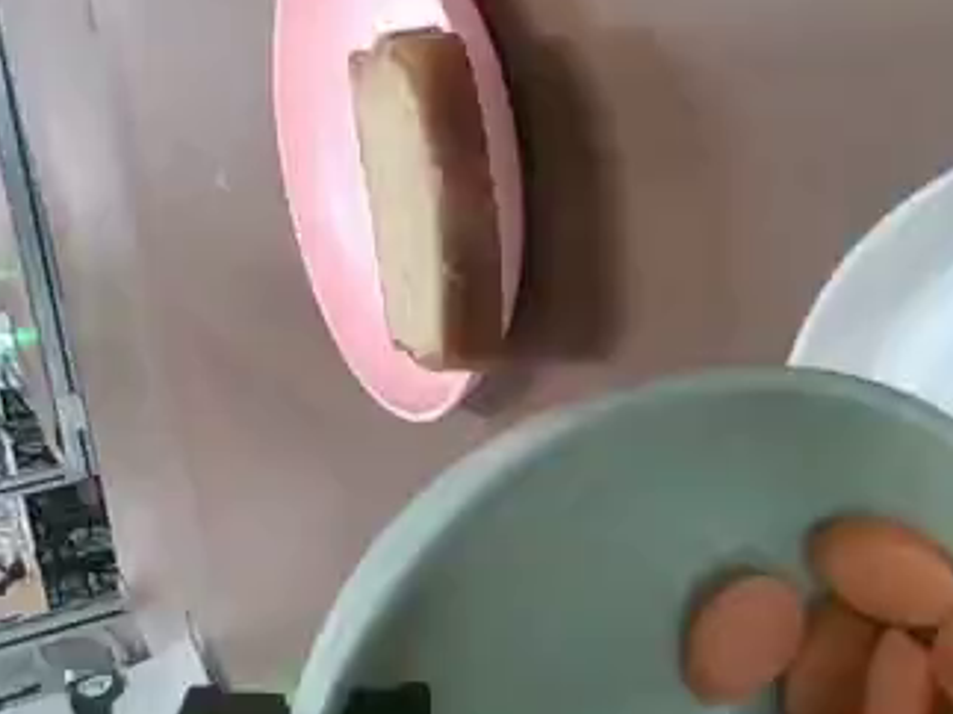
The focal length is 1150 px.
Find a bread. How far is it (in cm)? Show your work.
Location: (414, 87)
Endpoints: (405, 35), (457, 367)
Apparent size = √((457 − 405)² + (367 − 35)²) = 336 px
Real size ≈ 9.9 cm
Distance from the camera = focal length × real size ÷ apparent size = 1150 × 9.9 ÷ 336 = 33.9 cm
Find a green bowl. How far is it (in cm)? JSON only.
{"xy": [526, 588], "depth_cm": 16.9}
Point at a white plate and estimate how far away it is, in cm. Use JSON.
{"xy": [933, 308], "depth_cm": 22.5}
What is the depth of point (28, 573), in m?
6.65
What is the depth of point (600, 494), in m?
0.16
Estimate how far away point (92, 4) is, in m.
1.02
